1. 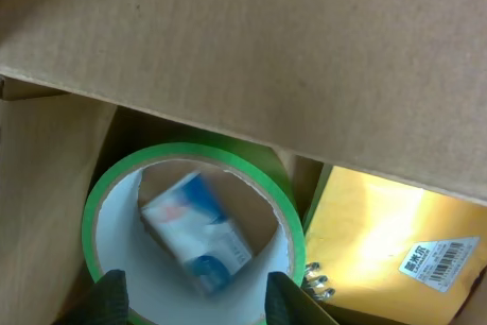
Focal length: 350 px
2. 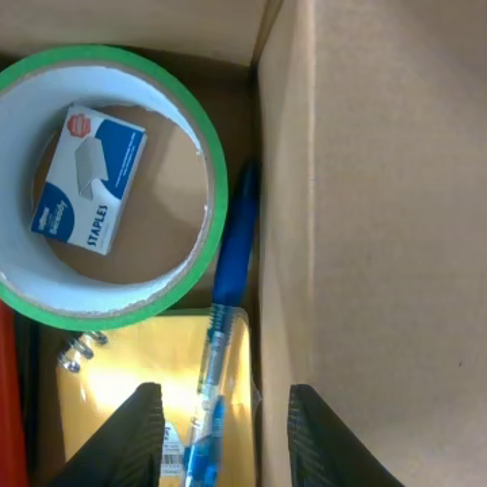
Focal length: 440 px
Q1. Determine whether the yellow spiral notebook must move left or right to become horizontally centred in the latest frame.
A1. right

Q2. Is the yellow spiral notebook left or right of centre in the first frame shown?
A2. right

